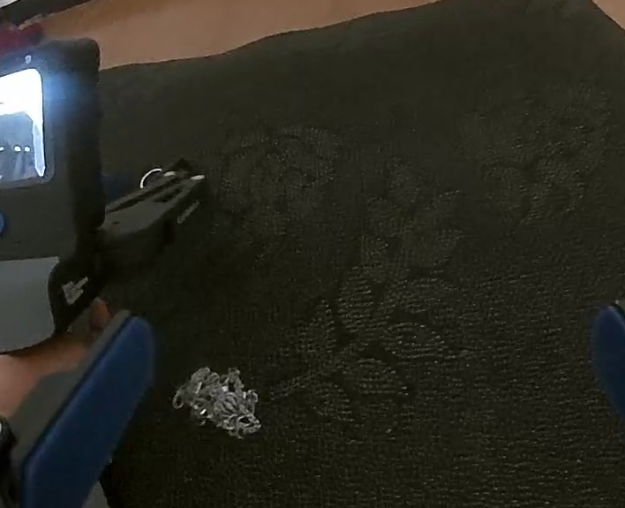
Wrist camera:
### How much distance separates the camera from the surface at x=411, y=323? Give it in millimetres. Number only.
253

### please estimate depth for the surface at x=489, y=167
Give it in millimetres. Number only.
283

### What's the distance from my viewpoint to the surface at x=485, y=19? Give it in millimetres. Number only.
347

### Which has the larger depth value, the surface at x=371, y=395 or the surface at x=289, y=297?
surface at x=289, y=297

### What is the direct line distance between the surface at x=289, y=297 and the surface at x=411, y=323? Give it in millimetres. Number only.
65

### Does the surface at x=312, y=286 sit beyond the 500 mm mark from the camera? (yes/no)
No

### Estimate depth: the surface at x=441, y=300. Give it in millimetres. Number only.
254

